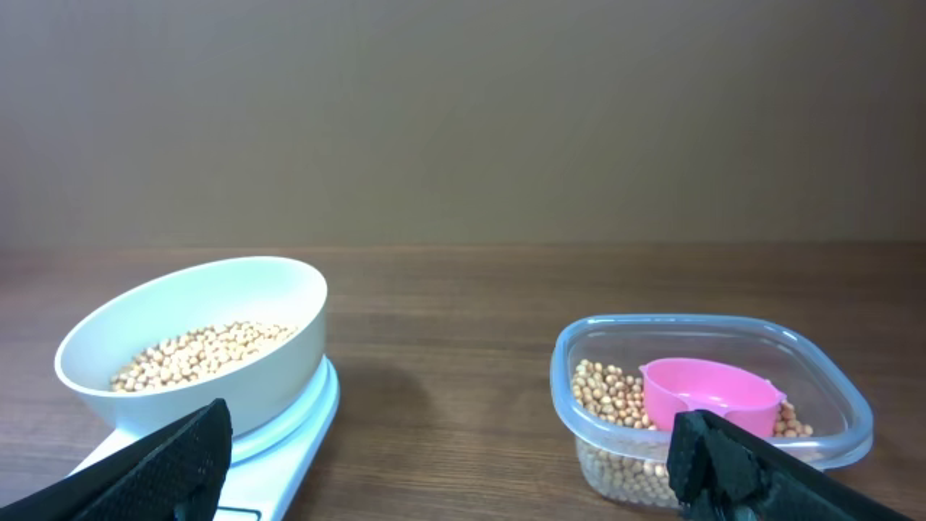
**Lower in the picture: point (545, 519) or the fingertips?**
Point (545, 519)

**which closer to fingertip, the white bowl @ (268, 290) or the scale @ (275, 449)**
The scale

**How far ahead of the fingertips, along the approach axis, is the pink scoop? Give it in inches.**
7 inches

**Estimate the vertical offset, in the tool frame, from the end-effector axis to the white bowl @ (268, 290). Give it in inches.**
Down by 5 inches

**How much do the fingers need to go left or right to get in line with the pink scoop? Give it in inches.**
Right by 6 inches

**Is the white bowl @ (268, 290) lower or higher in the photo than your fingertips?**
Higher

